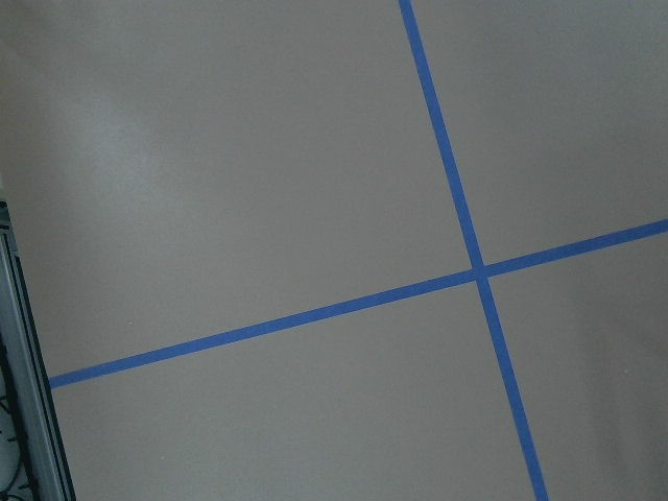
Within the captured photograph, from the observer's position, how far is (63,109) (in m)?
0.446

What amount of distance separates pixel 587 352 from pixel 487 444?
0.363ft

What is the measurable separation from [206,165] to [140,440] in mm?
251

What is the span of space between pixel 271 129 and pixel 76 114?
183mm

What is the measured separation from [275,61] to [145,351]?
0.923 ft

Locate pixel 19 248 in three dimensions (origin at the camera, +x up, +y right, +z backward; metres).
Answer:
(0.004, -0.291, -0.446)

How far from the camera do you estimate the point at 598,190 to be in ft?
1.308

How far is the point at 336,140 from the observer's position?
1.381 ft

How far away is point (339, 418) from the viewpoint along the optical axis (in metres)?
0.414

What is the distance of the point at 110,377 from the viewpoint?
0.434 m

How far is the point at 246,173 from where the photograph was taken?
1.403 ft

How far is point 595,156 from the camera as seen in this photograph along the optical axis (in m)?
0.400

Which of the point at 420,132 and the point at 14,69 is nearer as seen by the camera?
the point at 420,132

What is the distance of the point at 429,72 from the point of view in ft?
1.362

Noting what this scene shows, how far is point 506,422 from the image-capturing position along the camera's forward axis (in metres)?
0.400

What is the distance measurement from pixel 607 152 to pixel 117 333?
0.448 m

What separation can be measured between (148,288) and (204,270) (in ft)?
0.174

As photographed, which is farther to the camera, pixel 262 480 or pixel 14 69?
pixel 14 69

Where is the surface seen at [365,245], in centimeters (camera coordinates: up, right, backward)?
(0.6, 2.7, -41.6)

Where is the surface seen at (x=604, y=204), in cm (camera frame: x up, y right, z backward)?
(4.0, 22.2, -39.8)
